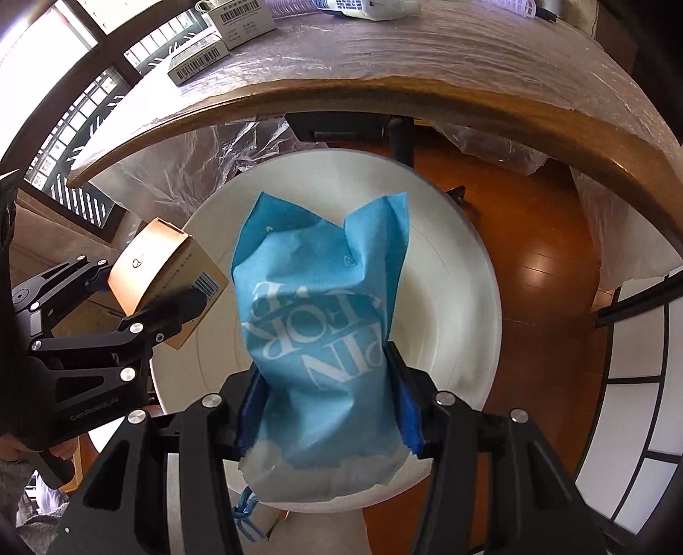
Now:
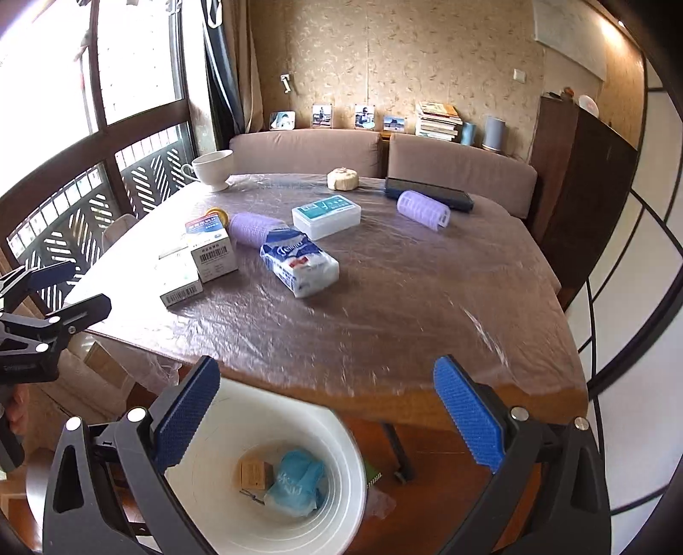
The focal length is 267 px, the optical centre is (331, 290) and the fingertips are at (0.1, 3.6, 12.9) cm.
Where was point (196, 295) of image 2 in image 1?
[219, 60]
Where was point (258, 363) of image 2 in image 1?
[315, 67]
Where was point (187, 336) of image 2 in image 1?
[200, 89]
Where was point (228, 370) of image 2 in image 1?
[262, 86]
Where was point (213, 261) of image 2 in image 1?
[240, 19]
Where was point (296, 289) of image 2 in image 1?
[365, 7]
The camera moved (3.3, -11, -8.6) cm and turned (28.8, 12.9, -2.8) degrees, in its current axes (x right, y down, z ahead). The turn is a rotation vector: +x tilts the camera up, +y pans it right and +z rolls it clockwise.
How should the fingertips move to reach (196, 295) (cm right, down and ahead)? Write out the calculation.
In image 1: (219, 60)
Lens distortion: too large to triangulate
Depth ≈ 27.3 cm
Right of the camera ≈ -15.2 cm
Down from the camera ≈ 0.5 cm
From the fingertips = (right, down, depth) − fingertips = (-15.2, 0.5, 27.3) − (0.1, 3.6, 12.9) = (-15.3, -3.1, 14.4) cm
Between the fingers? no
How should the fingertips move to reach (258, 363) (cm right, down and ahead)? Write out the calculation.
In image 1: (315, 67)
Lens distortion: too large to triangulate
Depth ≈ 21.4 cm
Right of the camera ≈ -6.2 cm
Down from the camera ≈ 6.1 cm
From the fingertips = (right, down, depth) − fingertips = (-6.2, 6.1, 21.4) − (0.1, 3.6, 12.9) = (-6.3, 2.5, 8.5) cm
Between the fingers? no
